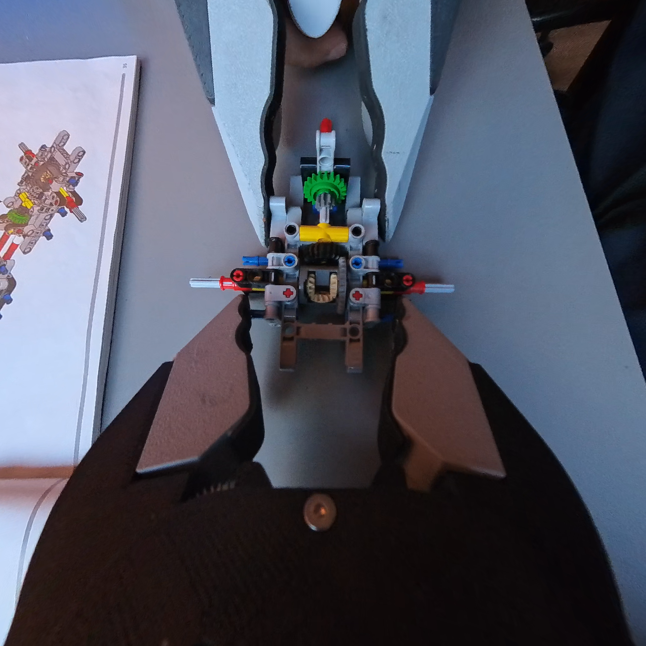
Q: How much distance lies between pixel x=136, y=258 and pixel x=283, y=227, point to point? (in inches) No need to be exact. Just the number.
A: 4
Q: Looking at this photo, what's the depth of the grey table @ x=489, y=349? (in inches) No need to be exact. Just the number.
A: 6
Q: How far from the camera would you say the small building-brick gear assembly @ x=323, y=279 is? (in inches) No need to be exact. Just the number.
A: 5
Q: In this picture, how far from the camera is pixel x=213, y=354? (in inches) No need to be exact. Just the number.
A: 4
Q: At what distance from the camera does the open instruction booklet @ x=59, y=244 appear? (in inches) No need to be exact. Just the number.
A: 6
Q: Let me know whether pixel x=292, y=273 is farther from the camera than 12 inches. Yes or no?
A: no
